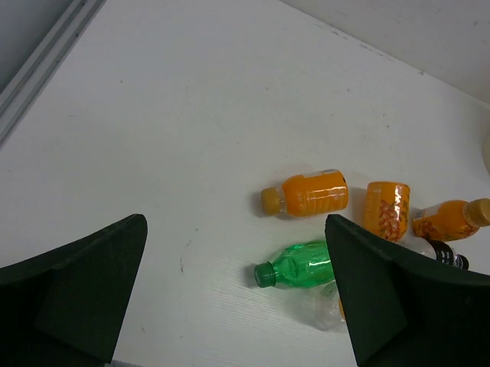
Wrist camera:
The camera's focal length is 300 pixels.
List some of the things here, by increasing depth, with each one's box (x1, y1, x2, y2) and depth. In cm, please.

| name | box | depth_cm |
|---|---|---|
| green plastic bottle | [254, 241, 334, 287] | 39.2 |
| orange bottle | [261, 170, 348, 216] | 41.0 |
| clear plastic bottle | [315, 280, 347, 332] | 42.0 |
| orange can | [364, 182, 410, 242] | 44.2 |
| orange bottle | [412, 198, 490, 242] | 45.3 |

